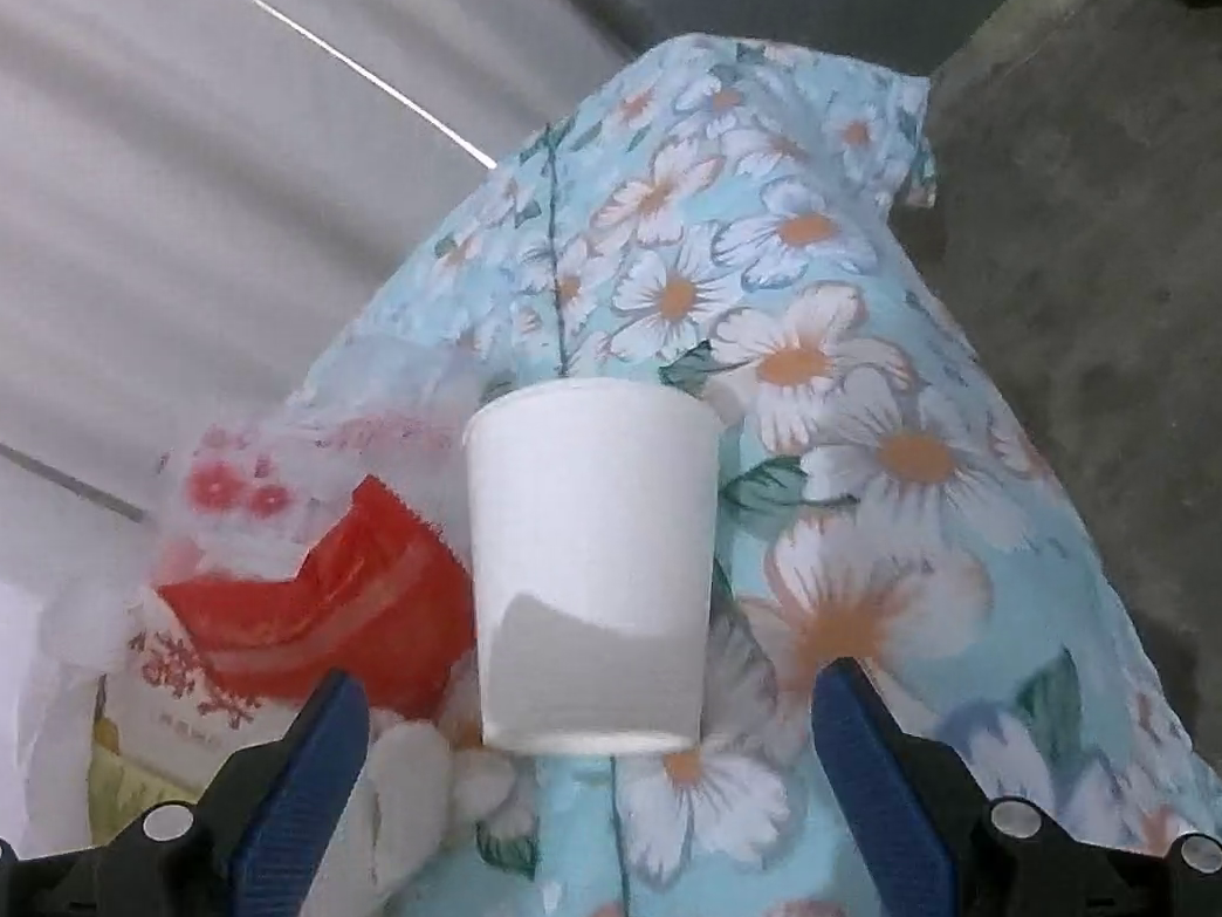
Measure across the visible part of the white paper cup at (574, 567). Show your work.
Real span ≈ 6.1 cm
Edge pixels: (473, 567), (713, 567)
Span in the image = 713 - 473 = 240 px
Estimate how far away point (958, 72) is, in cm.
85.4
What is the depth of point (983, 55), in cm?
82.6
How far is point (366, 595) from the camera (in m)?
0.208
